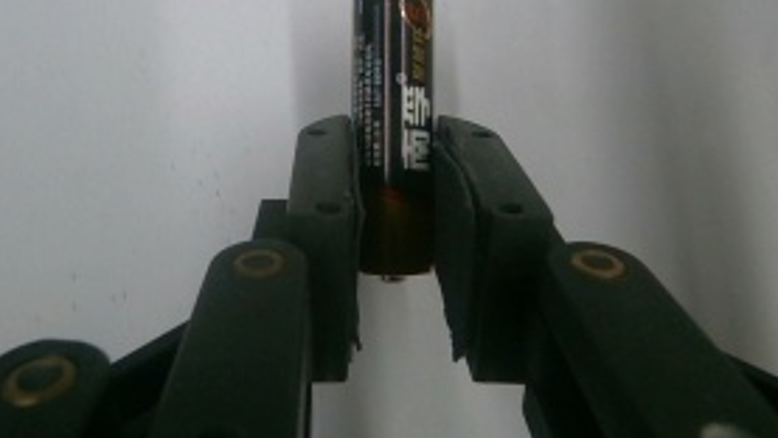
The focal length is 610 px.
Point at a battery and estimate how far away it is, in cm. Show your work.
Pixel: (391, 1)
Endpoints: (355, 127), (431, 127)
Span in pixels = 431 - 355 = 76 px
Real span: about 1.2 cm
Distance from the camera = focal length * real span / span in pixels = 610 * 1.2 / 76 = 9.6 cm
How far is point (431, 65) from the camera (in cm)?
10.1
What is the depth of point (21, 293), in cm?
12.3
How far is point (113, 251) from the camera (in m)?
0.124
